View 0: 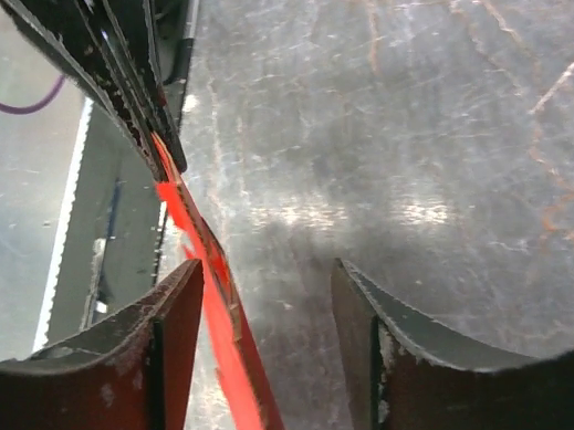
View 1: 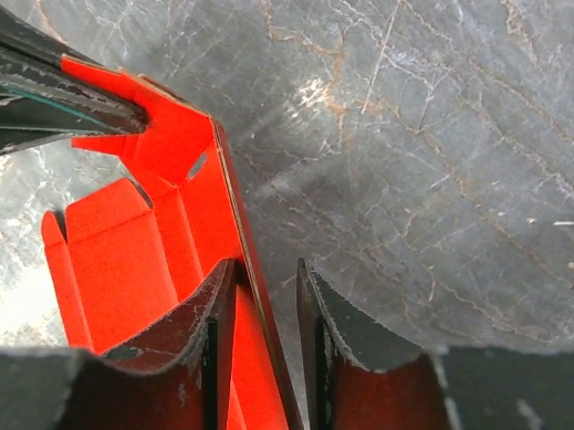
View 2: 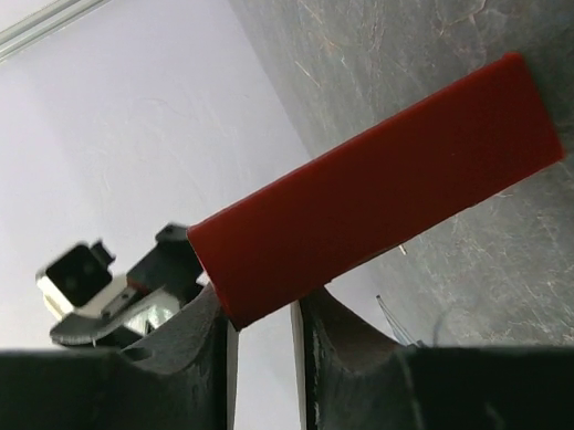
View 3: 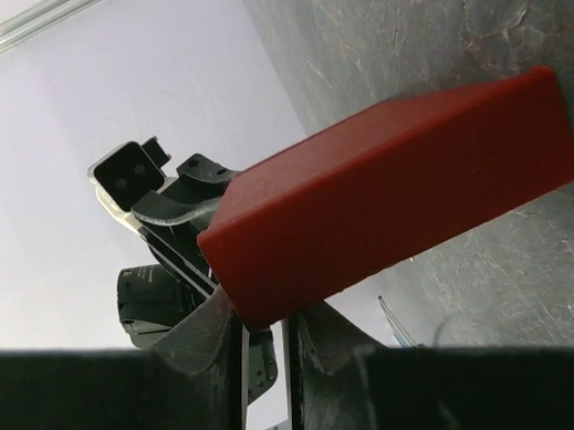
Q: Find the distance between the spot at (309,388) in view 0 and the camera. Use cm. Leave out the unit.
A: 30.4
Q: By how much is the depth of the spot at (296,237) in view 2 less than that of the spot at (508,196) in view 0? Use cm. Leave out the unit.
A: 19.1
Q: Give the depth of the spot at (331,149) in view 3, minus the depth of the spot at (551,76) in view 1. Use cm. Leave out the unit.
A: -6.7
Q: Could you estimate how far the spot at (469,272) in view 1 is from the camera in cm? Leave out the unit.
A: 20.5
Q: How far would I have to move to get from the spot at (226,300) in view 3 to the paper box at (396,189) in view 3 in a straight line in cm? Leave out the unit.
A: 4.8
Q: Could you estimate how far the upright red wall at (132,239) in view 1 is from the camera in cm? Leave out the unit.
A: 24.0
